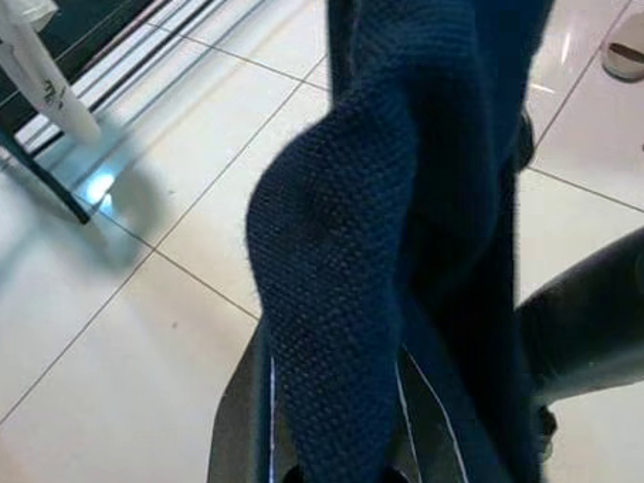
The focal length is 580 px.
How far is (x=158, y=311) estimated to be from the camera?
109.7 centimetres

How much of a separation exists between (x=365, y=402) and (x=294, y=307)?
13mm

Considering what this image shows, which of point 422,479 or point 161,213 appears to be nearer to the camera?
point 422,479

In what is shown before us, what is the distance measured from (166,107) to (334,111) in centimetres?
142.4

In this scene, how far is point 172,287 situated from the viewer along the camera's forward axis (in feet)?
3.679

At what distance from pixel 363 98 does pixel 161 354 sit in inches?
41.42

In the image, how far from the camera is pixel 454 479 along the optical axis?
0.064m

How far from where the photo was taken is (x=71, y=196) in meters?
1.209

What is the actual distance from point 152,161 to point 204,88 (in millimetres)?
241

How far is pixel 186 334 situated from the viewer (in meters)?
1.063

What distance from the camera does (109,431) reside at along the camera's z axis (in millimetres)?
988

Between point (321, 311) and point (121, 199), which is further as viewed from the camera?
point (121, 199)

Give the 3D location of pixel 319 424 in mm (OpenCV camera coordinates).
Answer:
(0, 20, 65)

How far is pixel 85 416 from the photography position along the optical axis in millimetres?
1006

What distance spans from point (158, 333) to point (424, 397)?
106.2 cm

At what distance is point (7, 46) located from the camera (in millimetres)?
977

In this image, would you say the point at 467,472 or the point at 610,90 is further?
the point at 610,90

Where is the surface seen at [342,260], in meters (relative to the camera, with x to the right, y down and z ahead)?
(0.002, 0.002, 0.065)

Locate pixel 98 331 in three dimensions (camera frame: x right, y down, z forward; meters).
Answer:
(-0.432, 0.174, 1.094)

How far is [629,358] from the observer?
1.423 feet

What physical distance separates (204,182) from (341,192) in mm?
1214
